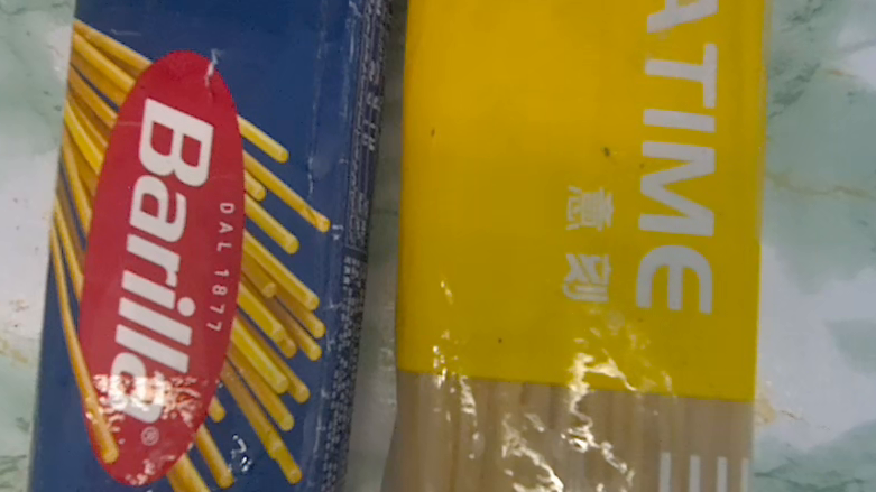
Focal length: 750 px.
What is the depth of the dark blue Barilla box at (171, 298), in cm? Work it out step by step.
Actual span ≈ 6.6 cm
Endpoints: (48, 286), (357, 317)
Span in the image = √((357 − 48)² + (317 − 286)²) = 311 px
Distance = focal length × actual span / span in the image = 750 × 6.6 / 311 = 15.9 cm
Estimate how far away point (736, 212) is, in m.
0.153
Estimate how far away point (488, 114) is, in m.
0.158
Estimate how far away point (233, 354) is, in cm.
15.3
